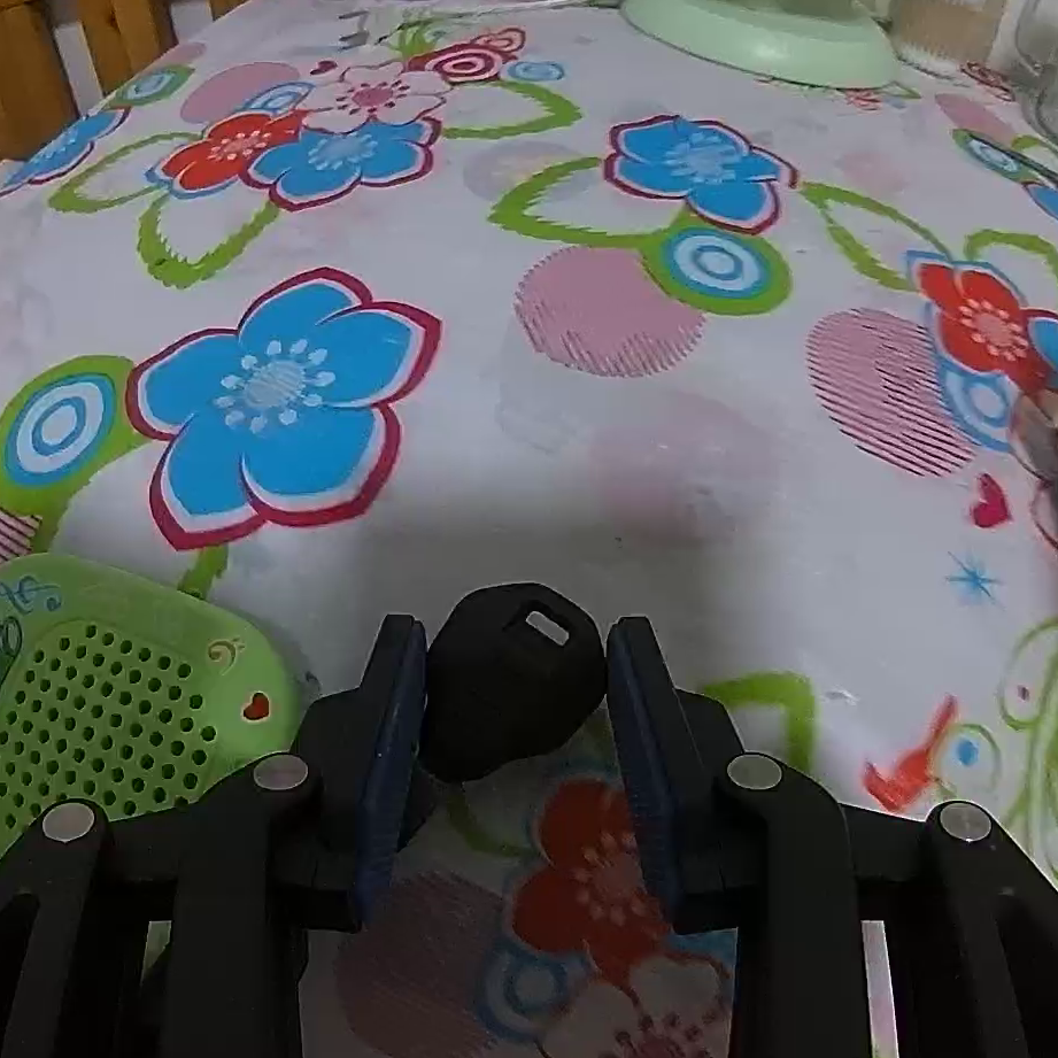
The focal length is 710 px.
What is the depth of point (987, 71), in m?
0.379
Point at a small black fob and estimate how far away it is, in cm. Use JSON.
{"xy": [508, 689], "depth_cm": 11.4}
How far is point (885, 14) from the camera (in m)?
0.392
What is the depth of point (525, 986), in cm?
9.9
